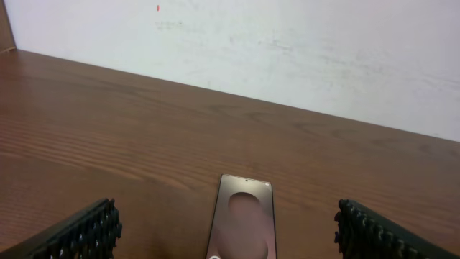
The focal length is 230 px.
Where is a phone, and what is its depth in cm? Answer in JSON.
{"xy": [241, 236], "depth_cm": 27.4}
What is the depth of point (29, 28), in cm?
55.1
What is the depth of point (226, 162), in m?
0.382
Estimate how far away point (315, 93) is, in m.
0.618
